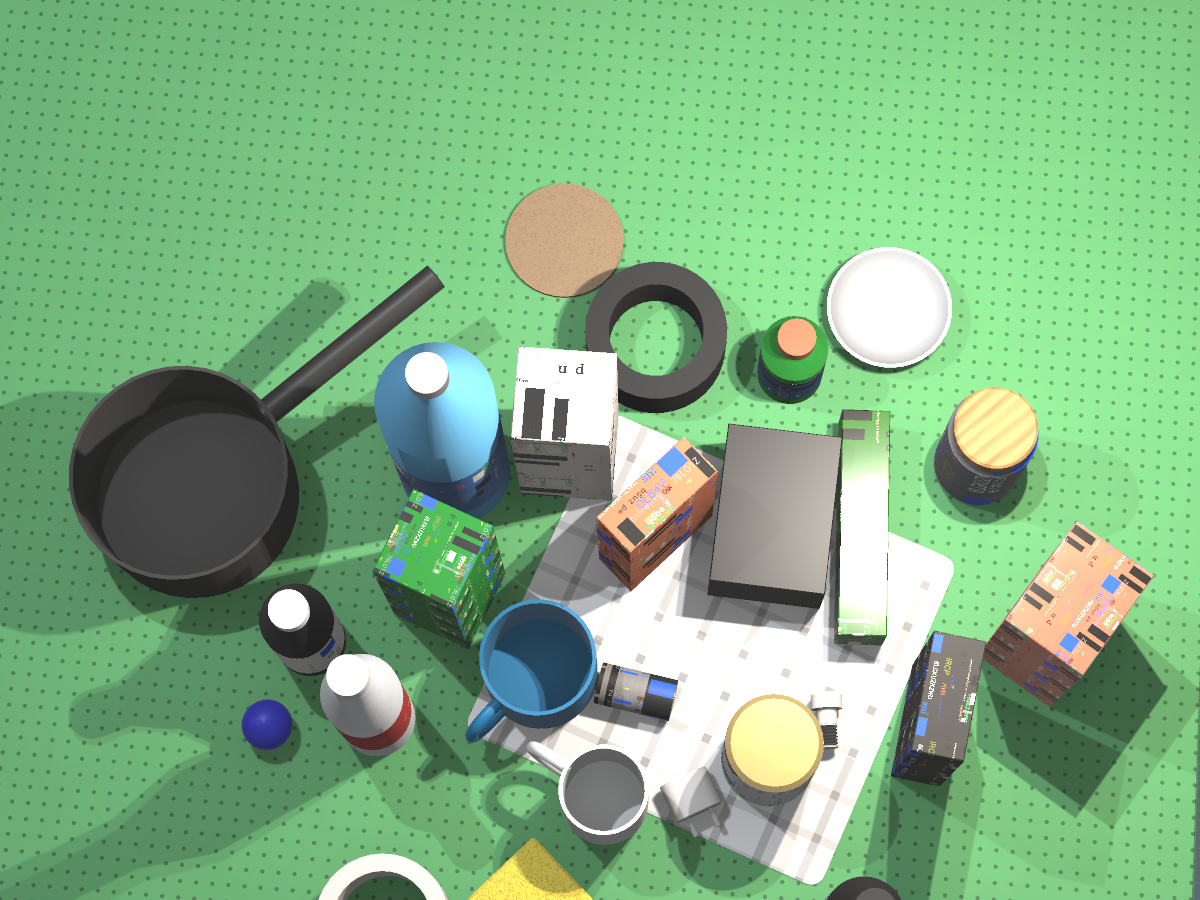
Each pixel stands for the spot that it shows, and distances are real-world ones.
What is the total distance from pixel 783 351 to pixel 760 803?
352 mm

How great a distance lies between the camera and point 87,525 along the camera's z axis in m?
2.122

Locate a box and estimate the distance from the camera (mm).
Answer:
(775, 516), 2133 mm

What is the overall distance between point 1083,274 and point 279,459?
0.674m

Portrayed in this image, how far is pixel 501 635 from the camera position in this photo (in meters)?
2.170

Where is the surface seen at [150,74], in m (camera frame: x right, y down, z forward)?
(-0.377, -0.315, 2.295)

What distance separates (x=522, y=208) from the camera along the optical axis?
7.413ft

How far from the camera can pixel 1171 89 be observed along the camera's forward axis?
227.9cm

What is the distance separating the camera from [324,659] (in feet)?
6.983

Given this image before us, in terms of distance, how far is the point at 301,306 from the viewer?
224.7cm

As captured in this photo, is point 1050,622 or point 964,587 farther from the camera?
point 964,587

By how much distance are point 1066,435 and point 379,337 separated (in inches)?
22.06

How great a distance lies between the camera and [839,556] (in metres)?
2.146

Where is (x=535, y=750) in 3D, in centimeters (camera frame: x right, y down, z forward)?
(-4.9, 23.0, 209.1)

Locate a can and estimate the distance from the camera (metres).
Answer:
(771,749), 2.047 metres

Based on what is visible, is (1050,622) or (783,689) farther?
(783,689)

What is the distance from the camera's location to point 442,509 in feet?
6.594

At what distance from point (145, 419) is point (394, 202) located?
0.272 meters
